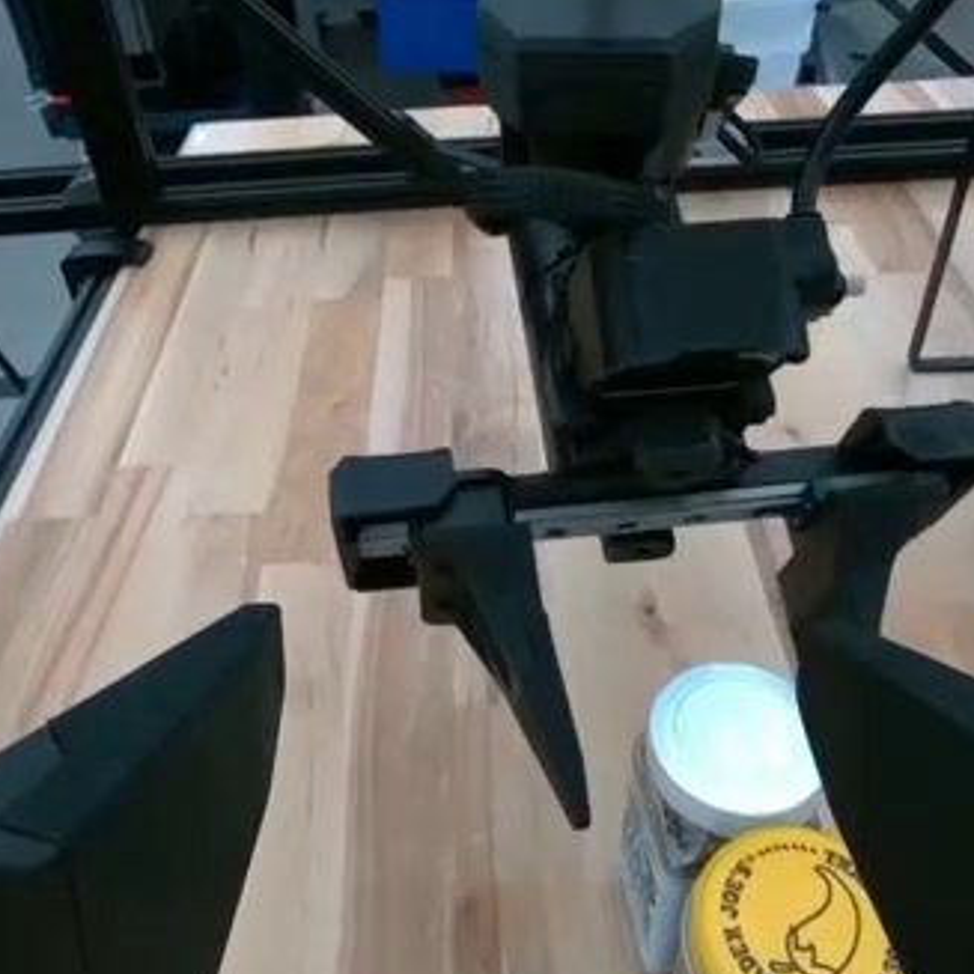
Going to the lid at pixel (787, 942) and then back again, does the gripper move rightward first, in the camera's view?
yes
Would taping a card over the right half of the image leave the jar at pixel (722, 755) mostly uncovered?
no
